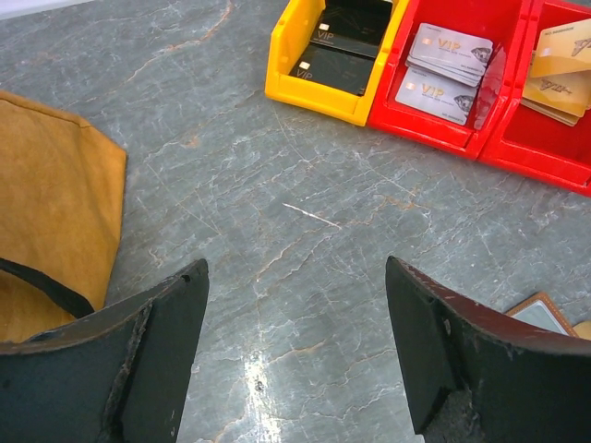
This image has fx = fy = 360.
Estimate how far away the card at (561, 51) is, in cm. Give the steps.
Actual size ≈ 5.3 cm
Opposite edges: (558, 26), (564, 73)
Size in pixels = √((564 - 558)² + (73 - 26)²) = 47 px
Depth = focal length · actual size / size in pixels = 360 · 5.3 / 47 = 40.6 cm
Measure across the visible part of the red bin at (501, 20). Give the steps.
Actual size ≈ 12.1 cm
Opposite edges: (394, 44), (513, 83)
Size in pixels = √((513 - 394)² + (83 - 44)²) = 125 px
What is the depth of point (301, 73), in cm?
43.2
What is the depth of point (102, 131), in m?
0.44
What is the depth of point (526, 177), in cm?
39.6
